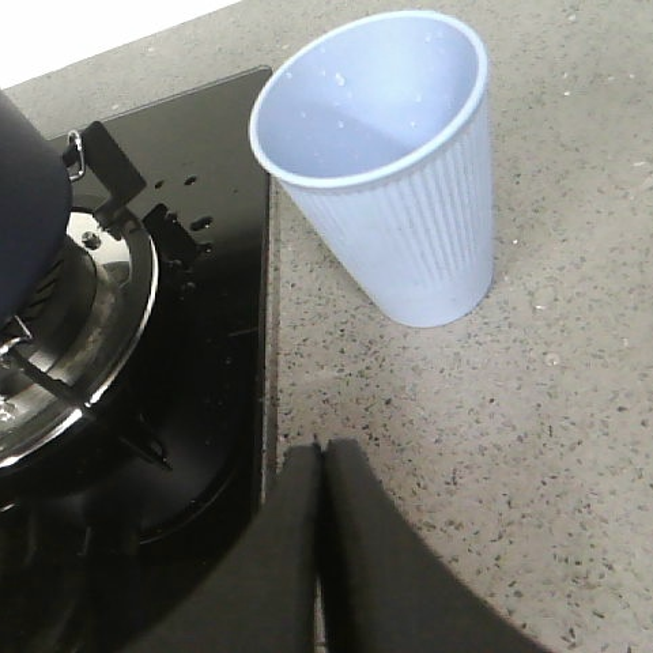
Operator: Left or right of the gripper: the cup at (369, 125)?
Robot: right
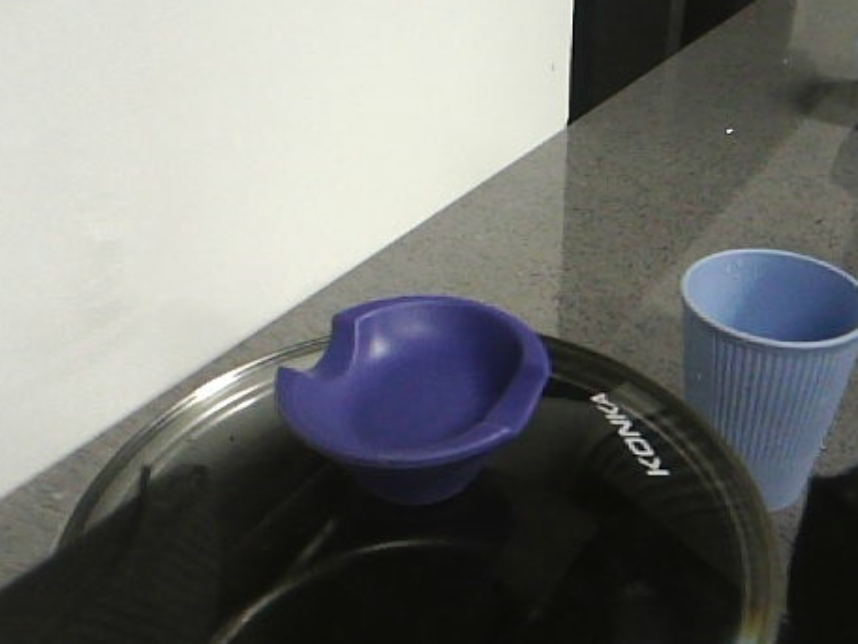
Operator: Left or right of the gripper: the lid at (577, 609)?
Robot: right
